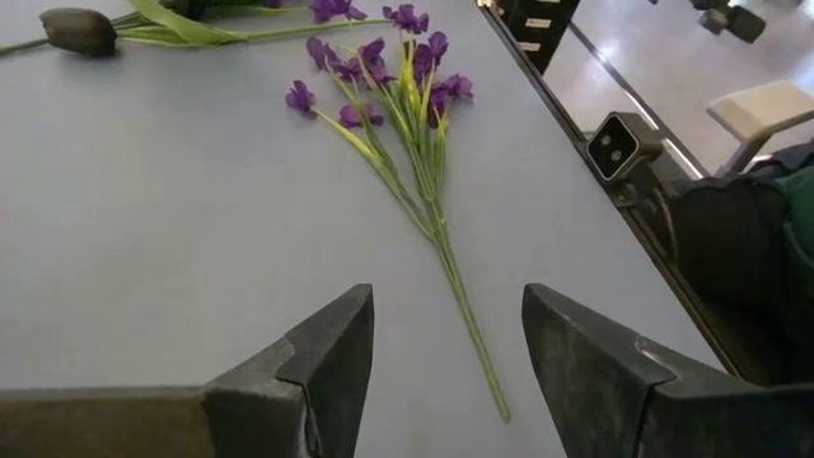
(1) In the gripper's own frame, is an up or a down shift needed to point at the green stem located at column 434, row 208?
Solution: It's down in the gripper's frame.
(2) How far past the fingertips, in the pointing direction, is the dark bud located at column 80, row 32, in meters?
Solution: About 0.256 m.
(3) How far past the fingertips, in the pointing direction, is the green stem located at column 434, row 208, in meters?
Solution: About 0.191 m.
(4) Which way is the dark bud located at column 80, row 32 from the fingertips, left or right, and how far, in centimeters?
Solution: My estimate is 27.0 cm left.
